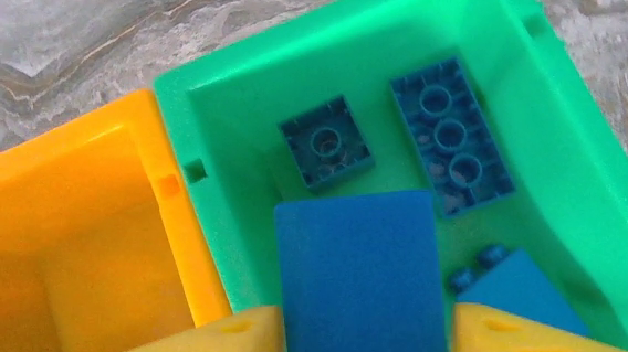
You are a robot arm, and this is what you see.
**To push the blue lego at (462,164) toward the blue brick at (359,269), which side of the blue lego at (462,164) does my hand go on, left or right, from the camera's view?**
right

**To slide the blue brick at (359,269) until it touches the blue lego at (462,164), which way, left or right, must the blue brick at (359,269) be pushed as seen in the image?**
right

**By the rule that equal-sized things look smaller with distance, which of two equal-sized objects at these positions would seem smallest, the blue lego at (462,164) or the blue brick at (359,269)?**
the blue lego

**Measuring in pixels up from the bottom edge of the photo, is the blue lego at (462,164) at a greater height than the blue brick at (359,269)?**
yes

